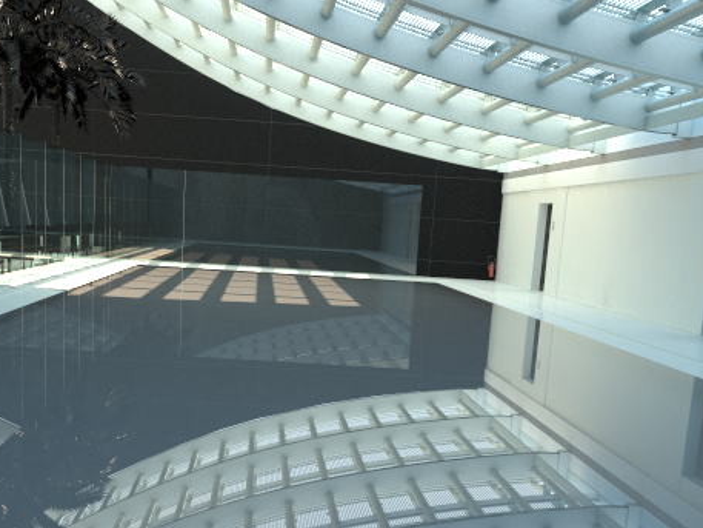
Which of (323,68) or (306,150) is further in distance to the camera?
(306,150)

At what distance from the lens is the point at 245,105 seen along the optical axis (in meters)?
43.0

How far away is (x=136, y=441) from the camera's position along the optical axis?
889 cm

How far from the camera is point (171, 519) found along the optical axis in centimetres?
657

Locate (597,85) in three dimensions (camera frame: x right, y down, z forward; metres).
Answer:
(4.20, -2.91, 24.68)

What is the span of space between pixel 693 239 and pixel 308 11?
24.7 ft

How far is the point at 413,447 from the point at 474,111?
21834mm

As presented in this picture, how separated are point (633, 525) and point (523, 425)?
12.2ft

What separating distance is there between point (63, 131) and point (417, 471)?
35.8m

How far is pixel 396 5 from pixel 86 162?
54.5ft

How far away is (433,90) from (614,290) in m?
5.80

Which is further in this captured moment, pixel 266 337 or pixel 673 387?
pixel 266 337

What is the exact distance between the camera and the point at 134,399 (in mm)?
10935

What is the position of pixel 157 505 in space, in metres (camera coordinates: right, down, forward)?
(-1.01, 1.21, 6.88)

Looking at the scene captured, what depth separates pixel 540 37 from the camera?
18472 mm

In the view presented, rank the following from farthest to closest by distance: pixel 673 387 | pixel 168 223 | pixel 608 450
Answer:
1. pixel 168 223
2. pixel 673 387
3. pixel 608 450

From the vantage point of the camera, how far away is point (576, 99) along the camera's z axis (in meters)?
24.7

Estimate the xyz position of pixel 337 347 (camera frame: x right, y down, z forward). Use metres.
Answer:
(-0.17, 1.01, 16.95)

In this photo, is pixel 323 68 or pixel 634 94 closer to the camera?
pixel 634 94

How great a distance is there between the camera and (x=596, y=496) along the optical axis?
794 centimetres

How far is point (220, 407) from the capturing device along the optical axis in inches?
425

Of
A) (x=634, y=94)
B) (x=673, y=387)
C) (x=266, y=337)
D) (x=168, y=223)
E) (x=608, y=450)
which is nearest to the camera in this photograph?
(x=608, y=450)

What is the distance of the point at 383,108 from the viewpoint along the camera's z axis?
36638 mm
